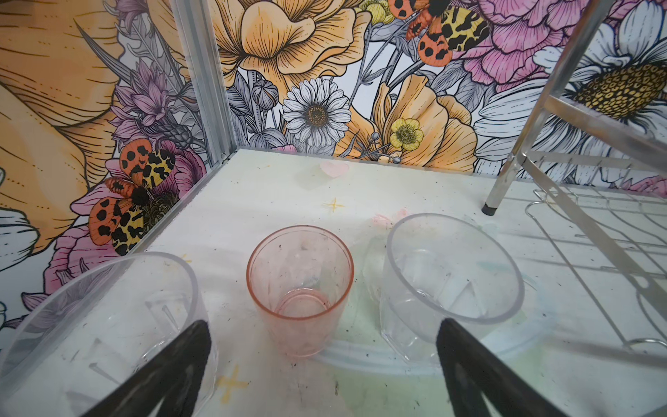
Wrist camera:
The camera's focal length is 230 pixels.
From where the camera sits, does the pink cup located at (299, 288) lie nearer than the spot at pixel (128, 215)?
Yep.
Depth reading at the spot at pixel (51, 253)? Tell me briefly.
Somewhere near 0.23 m.
What depth would a depth sensor at the camera report for the spot at pixel (493, 120)? Tell me briefly.
Close to 0.39 m.
what is distance of the spot at pixel (596, 352) to the camera
Tell me briefly.
0.20 m from the camera.
